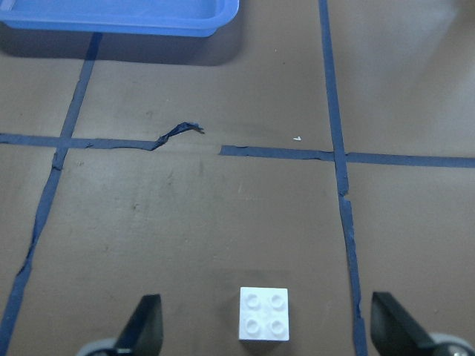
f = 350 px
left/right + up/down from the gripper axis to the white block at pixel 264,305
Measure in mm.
5 millimeters right; 32 millimeters down.
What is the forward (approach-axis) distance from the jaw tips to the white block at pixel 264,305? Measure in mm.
61 millimeters forward.
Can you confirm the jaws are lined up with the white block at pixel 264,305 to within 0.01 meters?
no
